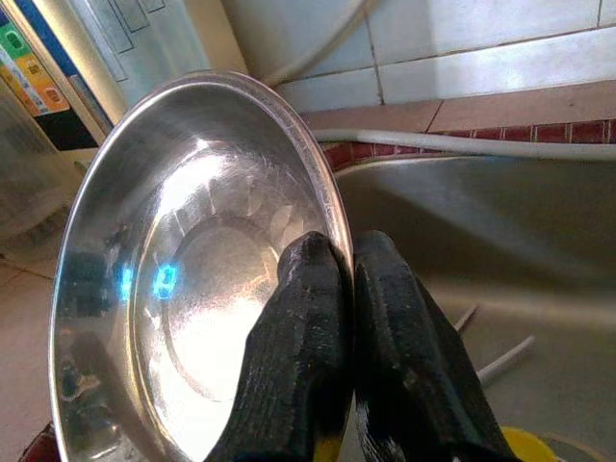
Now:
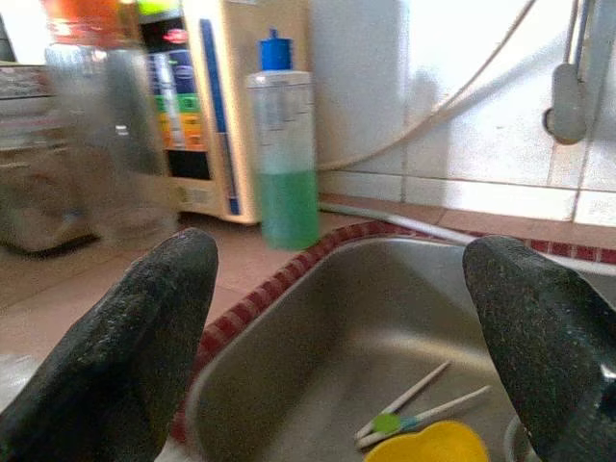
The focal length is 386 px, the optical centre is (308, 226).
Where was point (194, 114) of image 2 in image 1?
[30, 56]
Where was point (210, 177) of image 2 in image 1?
[96, 143]
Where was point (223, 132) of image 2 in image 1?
[75, 74]
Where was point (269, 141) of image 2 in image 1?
[125, 73]
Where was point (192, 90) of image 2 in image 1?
[6, 19]
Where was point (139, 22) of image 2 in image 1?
out of view
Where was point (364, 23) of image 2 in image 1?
out of view
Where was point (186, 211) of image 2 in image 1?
hidden
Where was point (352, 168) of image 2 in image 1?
[307, 73]
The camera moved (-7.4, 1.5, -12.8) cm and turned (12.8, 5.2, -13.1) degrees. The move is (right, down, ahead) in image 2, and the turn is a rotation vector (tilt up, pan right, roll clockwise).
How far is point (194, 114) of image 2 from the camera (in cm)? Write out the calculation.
Match in image 1: (30, 56)
Lens distortion: small
With the camera's turn undone = (30, 56) rotated by (-12.8, -5.2, 13.1) degrees = (38, 84)
Parallax in x = 38 − 194 = -156 px
Pixels from centre = 38 − 308 = -270 px
Depth = (focal length × move right − pixels from centre × move ahead) ÷ parallax = (386 × (-7.4) − (-270) × (-12.8)) ÷ (-156) = (-2856.4 − 3456) ÷ (-156) = -6312.4 ÷ (-156) = 40.5 cm
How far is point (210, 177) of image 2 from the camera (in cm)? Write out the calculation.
Match in image 1: (96, 143)
Lens distortion: small
With the camera's turn undone = (96, 143) rotated by (-12.8, -5.2, 13.1) degrees = (73, 177)
Parallax in x = 73 − 210 = -137 px
Pixels from centre = 73 − 308 = -235 px
Depth = (focal length × move right − pixels from centre × move ahead) ÷ parallax = (386 × (-7.4) − (-235) × (-12.8)) ÷ (-137) = (-2856.4 − 3008) ÷ (-137) = -5864.4 ÷ (-137) = 42.8 cm
